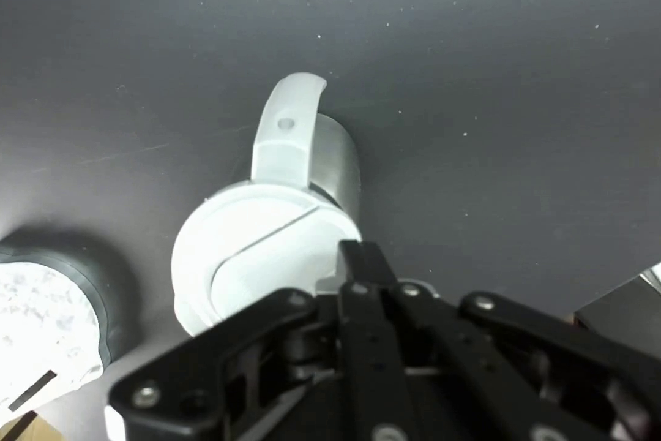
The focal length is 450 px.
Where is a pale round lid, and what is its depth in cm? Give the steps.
Location: (261, 234)
Edge pixels: (172, 275), (345, 212)
Span in pixels = sqrt((345 - 172)**2 + (275 - 212)**2) = 184 px
Actual span ~ 8.2 cm
Depth = focal length * actual span / span in pixels = 450 * 8.2 / 184 = 20.1 cm
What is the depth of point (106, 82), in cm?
41.6
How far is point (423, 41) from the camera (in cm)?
37.2
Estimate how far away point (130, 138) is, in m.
0.433
